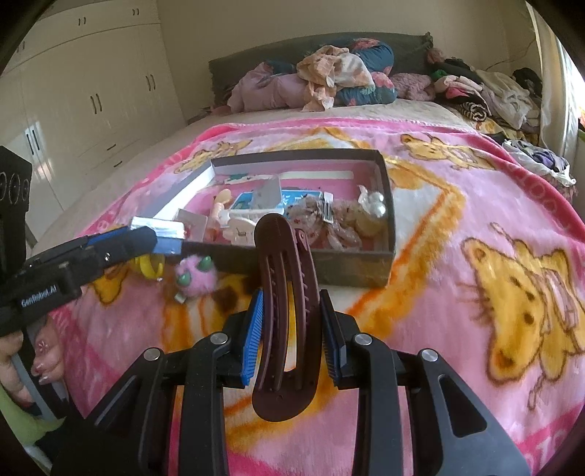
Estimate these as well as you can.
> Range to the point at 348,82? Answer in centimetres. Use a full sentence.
The photo places the point at 348,82 at a depth of 90.6 cm.
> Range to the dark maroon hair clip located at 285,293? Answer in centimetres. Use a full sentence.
The photo places the dark maroon hair clip located at 285,293 at a depth of 10.8 cm.
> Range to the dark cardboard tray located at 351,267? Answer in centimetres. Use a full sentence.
The photo places the dark cardboard tray located at 351,267 at a depth of 16.0 cm.
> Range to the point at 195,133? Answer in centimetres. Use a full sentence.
The photo places the point at 195,133 at a depth of 108.9 cm.
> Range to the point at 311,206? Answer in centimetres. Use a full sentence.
The photo places the point at 311,206 at a depth of 22.2 cm.
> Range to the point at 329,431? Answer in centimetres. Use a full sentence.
The photo places the point at 329,431 at a depth of 9.8 cm.
